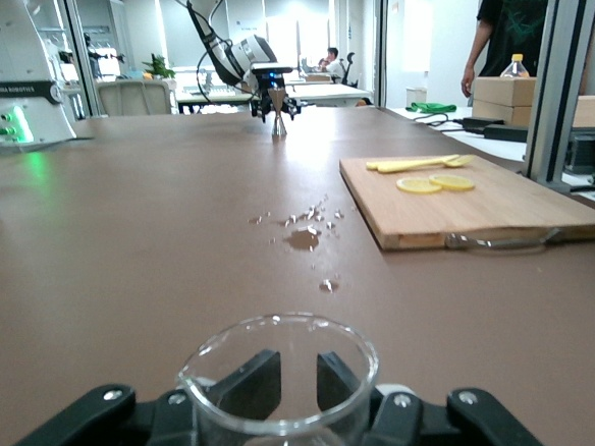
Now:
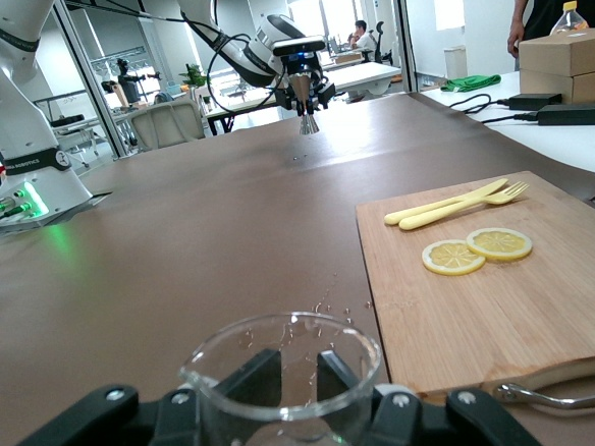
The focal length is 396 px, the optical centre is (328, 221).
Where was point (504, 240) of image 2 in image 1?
[455, 180]
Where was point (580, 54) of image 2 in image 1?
[521, 89]
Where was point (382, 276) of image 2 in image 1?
[367, 190]
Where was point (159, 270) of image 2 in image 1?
[167, 183]
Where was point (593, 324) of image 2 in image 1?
[509, 215]
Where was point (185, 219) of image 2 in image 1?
[181, 159]
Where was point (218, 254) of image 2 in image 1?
[221, 179]
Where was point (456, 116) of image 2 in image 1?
[419, 125]
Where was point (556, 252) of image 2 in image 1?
[490, 189]
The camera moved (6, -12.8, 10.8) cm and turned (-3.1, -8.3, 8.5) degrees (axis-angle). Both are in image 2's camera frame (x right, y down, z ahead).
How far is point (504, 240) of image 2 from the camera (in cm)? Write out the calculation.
In image 1: (455, 180)
Lens distortion: small
With the camera's turn undone = (455, 180) rotated by (3.1, 8.3, -8.5) degrees = (513, 131)
Parallax in y = 131 − 240 = -109 px
Pixels from centre = 131 − 221 = -90 px
Depth = (focal length × move down − pixels from centre × move ahead) / parallax = (396 × (-12.8) − (-90) × 10.8) / (-109) = (-5068.8 − (-972)) / (-109) = -4096.8 / (-109) = 37.6 cm
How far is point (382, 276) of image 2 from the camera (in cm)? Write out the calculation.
In image 1: (367, 190)
Lens distortion: small
With the camera's turn undone = (367, 190) rotated by (3.1, 8.3, -8.5) degrees = (420, 157)
Parallax in y = 157 − 276 = -119 px
Pixels from centre = 157 − 221 = -64 px
Depth = (focal length × move down − pixels from centre × move ahead) / parallax = (396 × (-12.8) − (-64) × 10.8) / (-119) = (-5068.8 − (-691.2)) / (-119) = -4377.6 / (-119) = 36.8 cm
